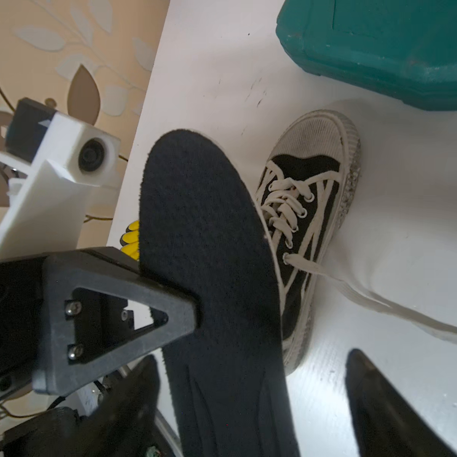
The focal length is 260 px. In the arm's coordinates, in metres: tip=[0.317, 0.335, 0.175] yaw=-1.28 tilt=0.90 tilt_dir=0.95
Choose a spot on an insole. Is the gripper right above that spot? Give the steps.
Insole: pixel (210, 257)
Where the gripper would land: (364, 320)
Error right in the image ≈ -0.033 m
Error up in the image ≈ 0.042 m
Image right, in the arm's axes = (cos(yaw), sin(yaw)) = (cos(-1.28), sin(-1.28)) = (0.287, -0.958)
Image up, in the arm's axes = (-sin(yaw), cos(yaw)) = (0.958, 0.287)
Move = error right × image right + error up × image up = -0.033 × (0.287, -0.958) + 0.042 × (0.958, 0.287) = (0.031, 0.044) m
Goal = tip + move = (0.317, 0.335) + (0.031, 0.044) = (0.348, 0.379) m
Distance to move = √(0.031² + 0.044²) = 0.054 m
Lined up (within 0.02 m)? 0.054 ≥ 0.02, so no
